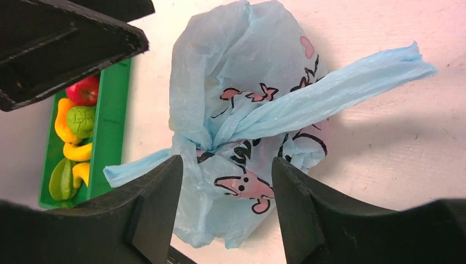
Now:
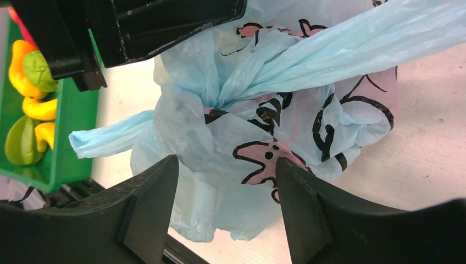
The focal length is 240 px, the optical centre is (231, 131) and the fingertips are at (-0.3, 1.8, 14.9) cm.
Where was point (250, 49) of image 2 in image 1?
[229, 112]
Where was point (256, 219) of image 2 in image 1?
[240, 226]
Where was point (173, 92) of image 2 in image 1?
[178, 142]
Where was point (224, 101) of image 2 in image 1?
[217, 145]
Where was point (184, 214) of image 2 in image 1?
[194, 221]
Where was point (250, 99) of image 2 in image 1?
[233, 142]
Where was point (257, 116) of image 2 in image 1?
[235, 153]
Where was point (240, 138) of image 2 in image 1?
[220, 171]
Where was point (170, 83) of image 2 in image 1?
[177, 136]
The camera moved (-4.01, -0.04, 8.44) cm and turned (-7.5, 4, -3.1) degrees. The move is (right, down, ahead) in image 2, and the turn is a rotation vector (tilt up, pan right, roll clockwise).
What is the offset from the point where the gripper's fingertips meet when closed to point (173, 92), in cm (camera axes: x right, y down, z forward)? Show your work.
Match in image 1: (178, 142)
Lens distortion: small
With the camera's turn undone = (178, 142) rotated by (7.5, -4, 3.1) degrees = (160, 107)
Parallax in y = 107 - 92 = 15 px
Pixels from centre = 107 - 131 = -24 px
Depth = (focal length · move down - pixels from centre · move ahead) / parallax = (240 · (-0.04) - (-24) · 8.44) / 15 = (-9.6 - (-202.56)) / 15 = 192.96 / 15 = 12.9 cm
Right of the camera = (x - centre x) · depth / focal length = (173 - 231) · 12.9 / 240 = -3.1 cm
Down from the camera = (y - centre y) · depth / focal length = (92 - 131) · 12.9 / 240 = -2.1 cm
From the fingertips = (right, down, depth) - fingertips = (-3.1, -2.1, 12.9) - (-0.3, 1.8, 14.9) = (-2.8, -3.9, -2.0) cm
Would the fingertips close on that exact spot? no
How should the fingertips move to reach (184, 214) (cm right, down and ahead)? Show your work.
Match in image 1: (194, 221)
Lens distortion: small
With the camera's turn undone = (194, 221) rotated by (7.5, -4, 3.1) degrees = (175, 185)
Parallax in y = 185 - 214 = -29 px
Pixels from centre = 185 - 131 = 54 px
Depth = (focal length · move down - pixels from centre · move ahead) / parallax = (240 · (-0.04) - 54 · 8.44) / (-29) = (-9.6 - 455.76) / (-29) = -465.36 / (-29) = 16.0 cm
Right of the camera = (x - centre x) · depth / focal length = (184 - 231) · 16.0 / 240 = -3.1 cm
Down from the camera = (y - centre y) · depth / focal length = (214 - 131) · 16.0 / 240 = 5.5 cm
From the fingertips = (right, down, depth) - fingertips = (-3.1, 5.5, 16.0) - (-0.3, 1.8, 14.9) = (-2.8, 3.7, 1.1) cm
Would the fingertips close on that exact spot? no
